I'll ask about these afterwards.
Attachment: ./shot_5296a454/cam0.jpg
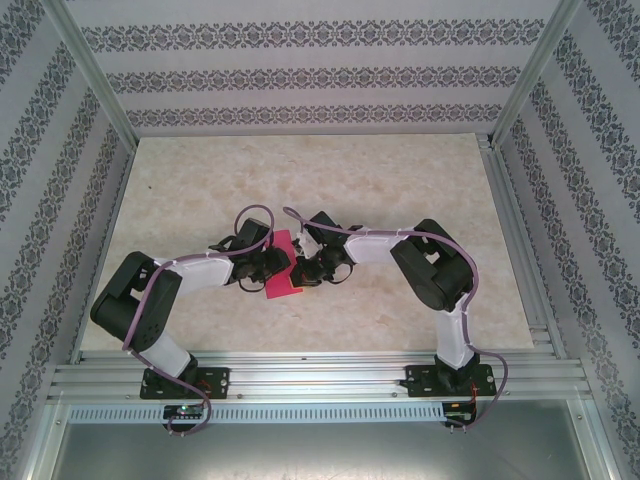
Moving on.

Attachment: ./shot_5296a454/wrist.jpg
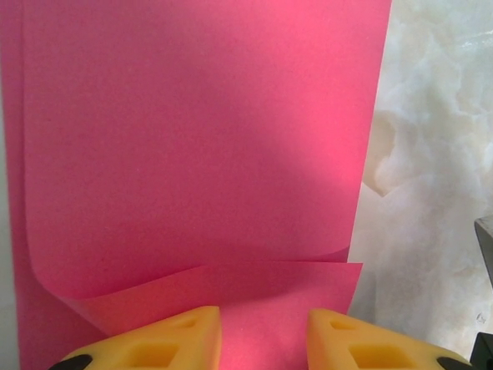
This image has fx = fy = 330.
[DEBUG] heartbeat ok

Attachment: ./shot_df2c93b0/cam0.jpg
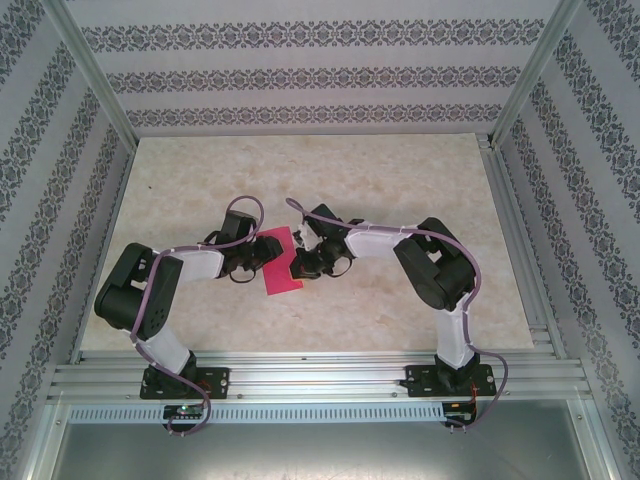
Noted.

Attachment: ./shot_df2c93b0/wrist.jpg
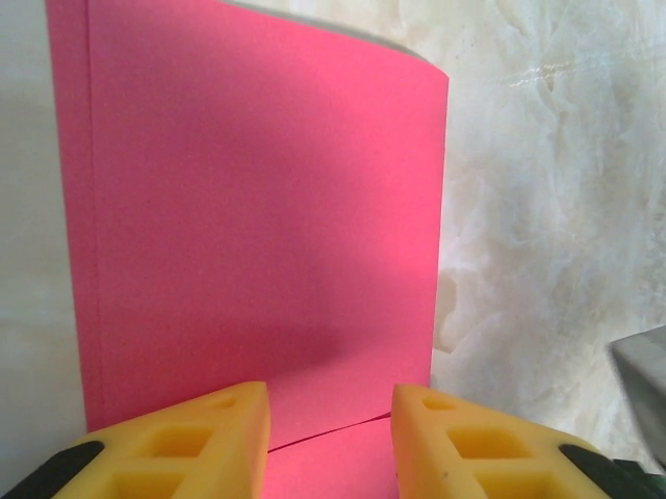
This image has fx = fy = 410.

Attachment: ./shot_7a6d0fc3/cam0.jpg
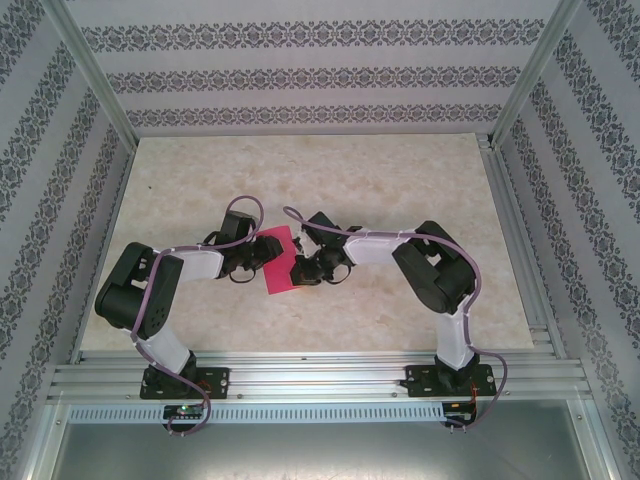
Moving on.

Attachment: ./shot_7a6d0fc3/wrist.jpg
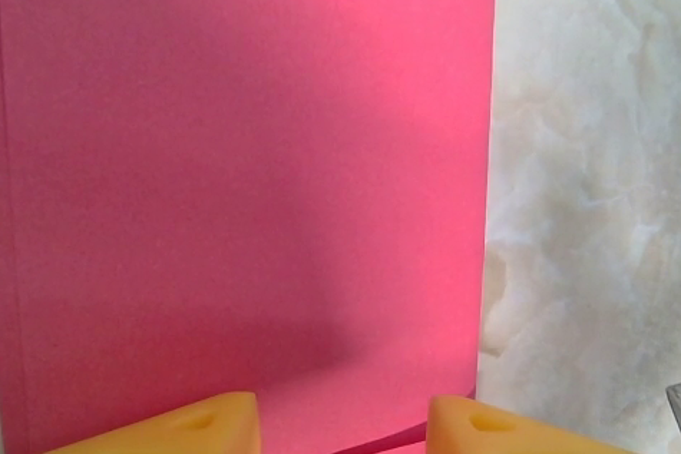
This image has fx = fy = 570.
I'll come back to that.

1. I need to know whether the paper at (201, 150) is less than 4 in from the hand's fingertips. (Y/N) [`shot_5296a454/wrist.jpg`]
Y
